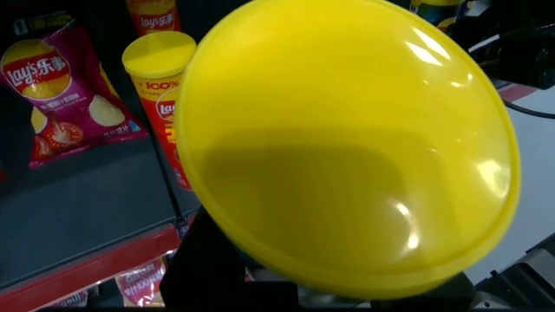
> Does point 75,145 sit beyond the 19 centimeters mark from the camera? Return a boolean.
True
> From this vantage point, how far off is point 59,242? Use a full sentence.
From the viewpoint of this photo, point 59,242 is 36.0 centimeters away.
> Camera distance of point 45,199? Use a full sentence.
The picture puts point 45,199 at a depth of 39.5 centimeters.
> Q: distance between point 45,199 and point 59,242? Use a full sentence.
The estimated distance from point 59,242 to point 45,199 is 7.6 centimeters.
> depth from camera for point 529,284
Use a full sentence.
From the look of it, point 529,284 is 39.9 centimeters from the camera.
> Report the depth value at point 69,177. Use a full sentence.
Point 69,177 has a depth from the camera of 41.8 centimeters.
